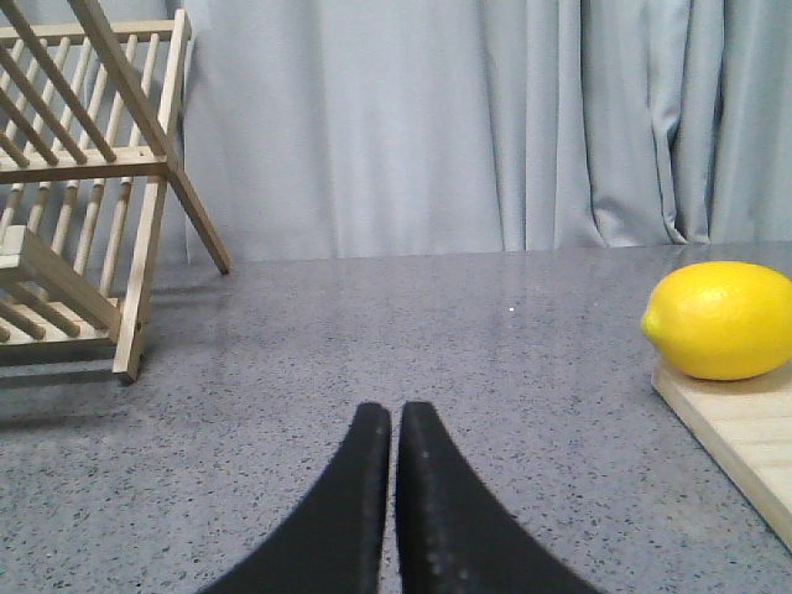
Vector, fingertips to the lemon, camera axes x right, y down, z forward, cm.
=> 16.3, -0.8, 19.8
